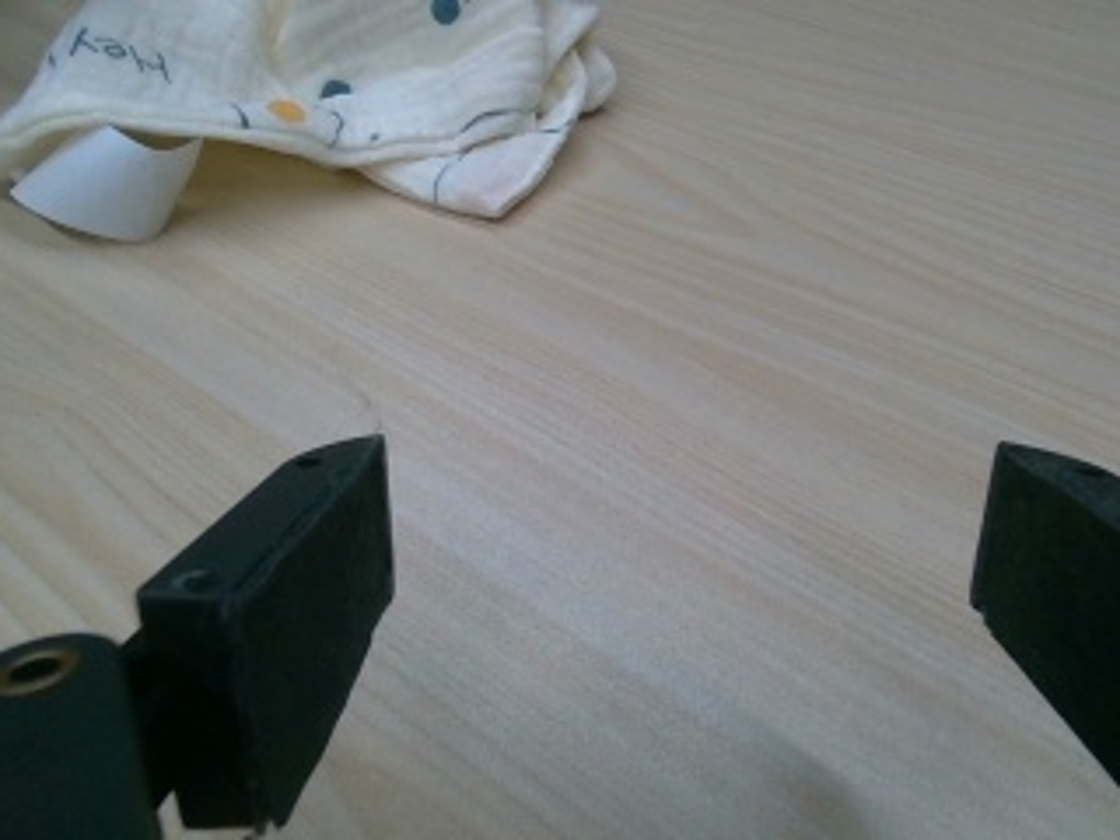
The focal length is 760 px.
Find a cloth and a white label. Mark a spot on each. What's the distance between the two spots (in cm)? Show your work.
Cloth: pixel (323, 68), depth ~ 23.2 cm
White label: pixel (103, 187), depth ~ 19.4 cm
Difference across the image ~ 6.4 cm
Depth difference = 23.2 - 19.4 = 3.8 cm
Distance = sqrt(difference across the image**2 + depth difference**2) = sqrt(6.4**2 + 3.8**2) = 7.4 cm
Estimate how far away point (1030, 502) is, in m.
0.081
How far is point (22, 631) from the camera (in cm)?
13.0
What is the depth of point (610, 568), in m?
0.145
